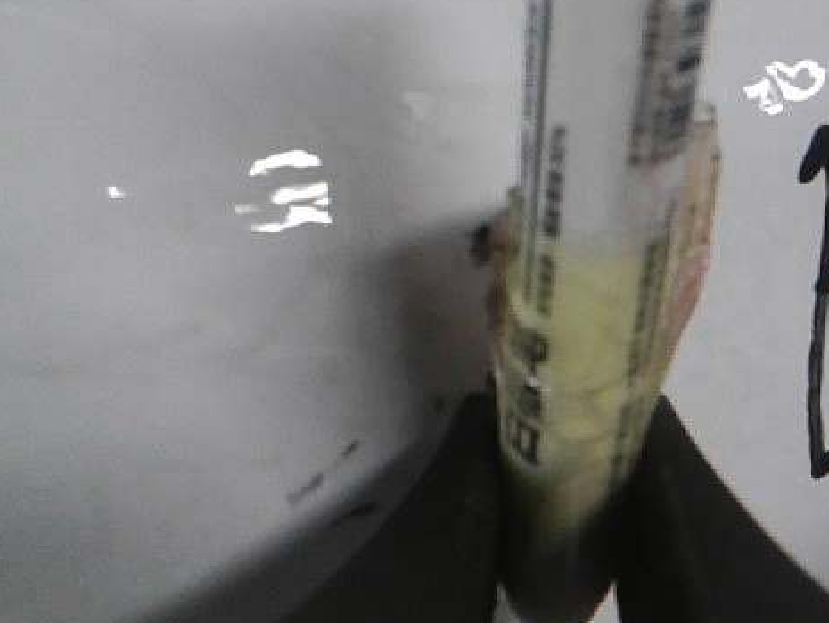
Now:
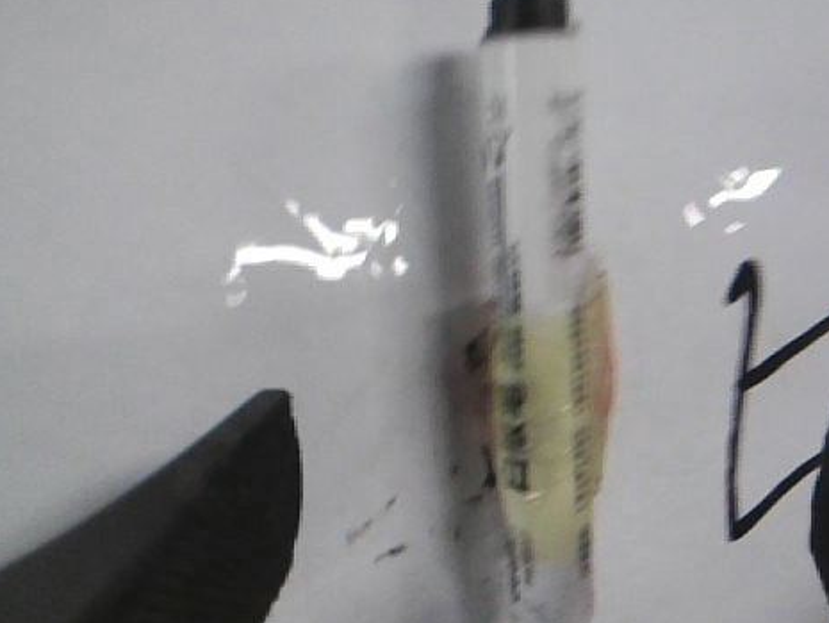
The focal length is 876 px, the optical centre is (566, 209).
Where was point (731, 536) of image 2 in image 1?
[816, 472]
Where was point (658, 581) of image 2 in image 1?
hidden
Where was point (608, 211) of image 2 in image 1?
hidden
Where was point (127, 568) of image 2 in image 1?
on the gripper
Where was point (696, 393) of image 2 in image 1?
[765, 296]
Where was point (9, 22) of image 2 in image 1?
out of view
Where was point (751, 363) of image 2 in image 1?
out of view
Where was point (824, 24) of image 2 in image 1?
out of view
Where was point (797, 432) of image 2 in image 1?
out of view
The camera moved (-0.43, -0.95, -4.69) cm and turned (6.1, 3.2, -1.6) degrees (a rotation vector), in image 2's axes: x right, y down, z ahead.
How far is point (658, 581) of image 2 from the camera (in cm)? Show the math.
Match in image 1: hidden, so can't triangulate
Depth by eye ≈ 18.7 cm
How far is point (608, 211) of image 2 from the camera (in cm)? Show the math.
Match in image 1: hidden, so can't triangulate
Depth by eye ≈ 17.1 cm
